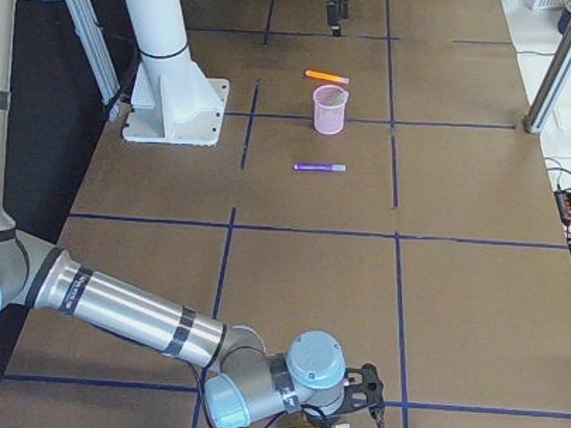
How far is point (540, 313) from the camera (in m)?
1.12
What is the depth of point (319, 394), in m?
0.71
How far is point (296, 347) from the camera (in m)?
0.70
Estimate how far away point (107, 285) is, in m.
0.76
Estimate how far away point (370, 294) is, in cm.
115.0
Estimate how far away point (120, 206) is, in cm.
129.1
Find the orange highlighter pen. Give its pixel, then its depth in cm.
(339, 79), 156.9 cm
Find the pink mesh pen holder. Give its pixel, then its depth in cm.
(329, 109), 138.9 cm
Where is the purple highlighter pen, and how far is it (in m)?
(299, 165), 1.366 m
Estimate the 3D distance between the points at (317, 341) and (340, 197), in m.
0.66
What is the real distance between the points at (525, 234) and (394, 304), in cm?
38.2
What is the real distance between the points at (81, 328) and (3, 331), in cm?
25.0
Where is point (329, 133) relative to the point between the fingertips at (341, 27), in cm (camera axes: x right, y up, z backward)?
-3.4, -28.8, -0.9
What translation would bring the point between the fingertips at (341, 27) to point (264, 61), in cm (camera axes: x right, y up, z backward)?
-22.6, -2.2, -19.9
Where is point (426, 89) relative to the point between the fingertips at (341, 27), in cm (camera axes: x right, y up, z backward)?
26.2, -13.3, -12.4
